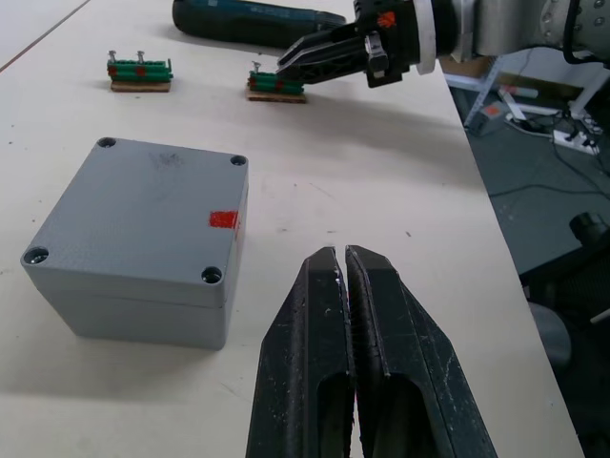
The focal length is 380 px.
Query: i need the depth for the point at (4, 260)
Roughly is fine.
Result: about 7 in
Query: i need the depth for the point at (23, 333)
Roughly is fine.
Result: about 6 in
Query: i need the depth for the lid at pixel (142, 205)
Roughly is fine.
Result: about 6 in
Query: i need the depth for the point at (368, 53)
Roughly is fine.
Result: about 11 in
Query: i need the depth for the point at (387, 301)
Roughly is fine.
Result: about 3 in
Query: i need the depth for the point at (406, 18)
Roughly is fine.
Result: about 11 in
